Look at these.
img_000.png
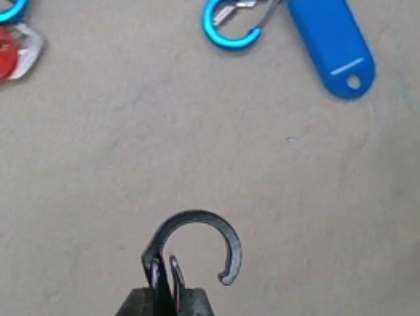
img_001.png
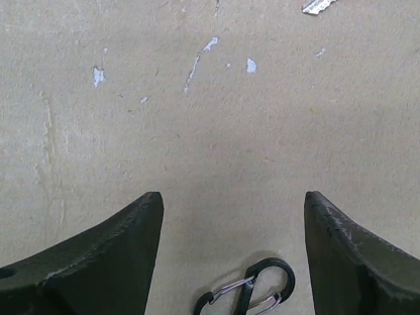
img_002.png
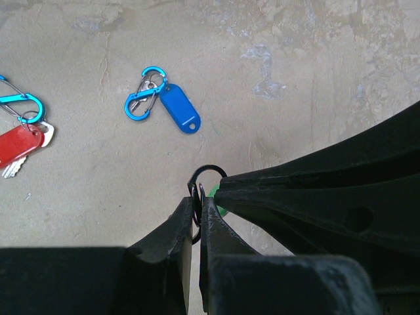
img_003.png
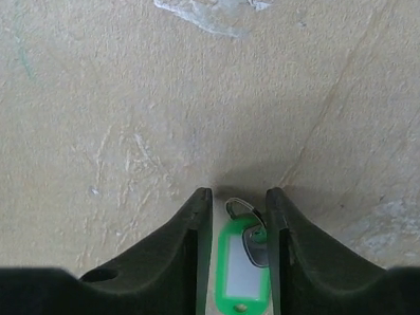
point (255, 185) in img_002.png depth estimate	119 mm
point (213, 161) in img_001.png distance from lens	188 mm
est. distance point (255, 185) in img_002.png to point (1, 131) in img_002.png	207 mm
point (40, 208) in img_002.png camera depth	204 mm
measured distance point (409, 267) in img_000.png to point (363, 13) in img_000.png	98 mm
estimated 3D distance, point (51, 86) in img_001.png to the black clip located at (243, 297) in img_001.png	130 mm
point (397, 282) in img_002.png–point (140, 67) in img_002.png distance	229 mm
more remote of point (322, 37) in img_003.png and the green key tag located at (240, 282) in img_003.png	The green key tag located at (240, 282) in img_003.png
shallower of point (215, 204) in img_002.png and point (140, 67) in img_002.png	Point (215, 204) in img_002.png
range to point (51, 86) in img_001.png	182 mm
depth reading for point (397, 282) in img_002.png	78 mm
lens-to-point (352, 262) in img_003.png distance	79 mm
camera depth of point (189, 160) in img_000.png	225 mm
